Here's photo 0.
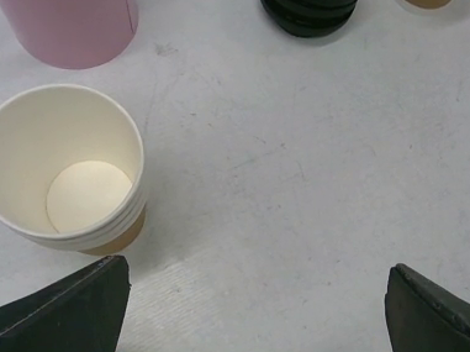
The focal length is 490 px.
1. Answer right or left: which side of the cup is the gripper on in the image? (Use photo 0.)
Right
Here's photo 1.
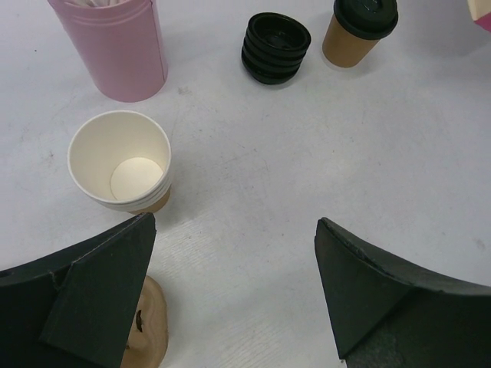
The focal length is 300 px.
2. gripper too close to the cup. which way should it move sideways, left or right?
Left
